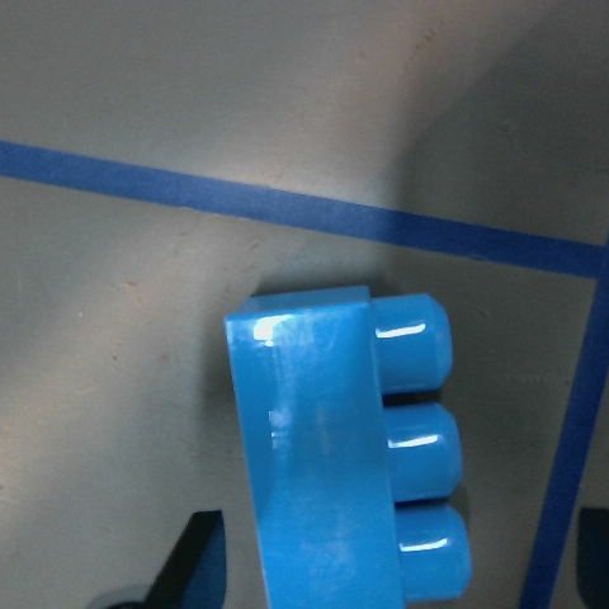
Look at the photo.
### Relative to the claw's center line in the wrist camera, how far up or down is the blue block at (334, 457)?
1.9 centimeters up.

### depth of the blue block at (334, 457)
~15.2 centimeters.

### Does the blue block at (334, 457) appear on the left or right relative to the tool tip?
Left.

